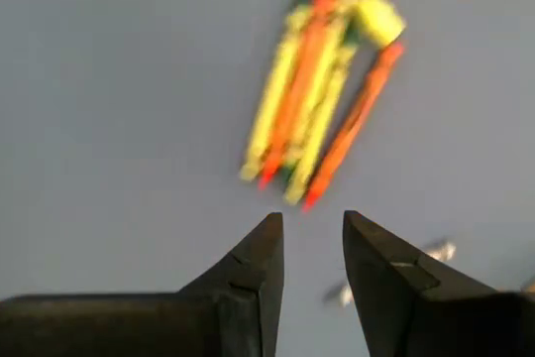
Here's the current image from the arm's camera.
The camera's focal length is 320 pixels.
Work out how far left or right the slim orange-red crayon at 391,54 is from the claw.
4.3 cm to the right or so.
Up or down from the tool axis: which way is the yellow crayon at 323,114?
The gripper should go up.
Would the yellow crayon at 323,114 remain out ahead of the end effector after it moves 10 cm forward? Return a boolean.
False
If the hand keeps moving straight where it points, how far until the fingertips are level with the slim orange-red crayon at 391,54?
7.2 cm from the fingertips.
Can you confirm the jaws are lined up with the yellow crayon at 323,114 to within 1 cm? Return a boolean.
False
